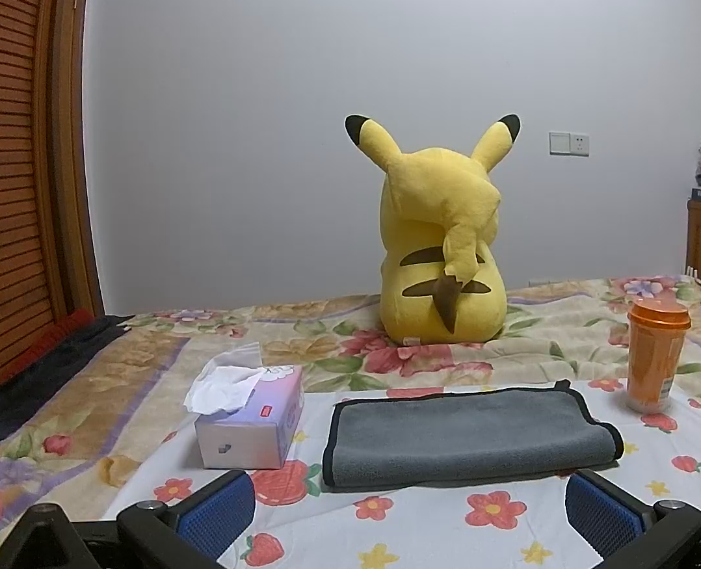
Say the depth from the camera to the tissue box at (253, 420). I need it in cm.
Estimated at 47.1 cm.

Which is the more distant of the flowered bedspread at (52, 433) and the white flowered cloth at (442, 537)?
The flowered bedspread is the more distant one.

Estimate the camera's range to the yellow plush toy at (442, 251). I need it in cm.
The camera is 84.9 cm from the yellow plush toy at (442, 251).

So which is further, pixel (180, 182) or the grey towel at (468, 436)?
Looks like pixel (180, 182).

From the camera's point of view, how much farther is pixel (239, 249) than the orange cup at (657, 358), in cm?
Pixel (239, 249) sits 141.7 cm further back.

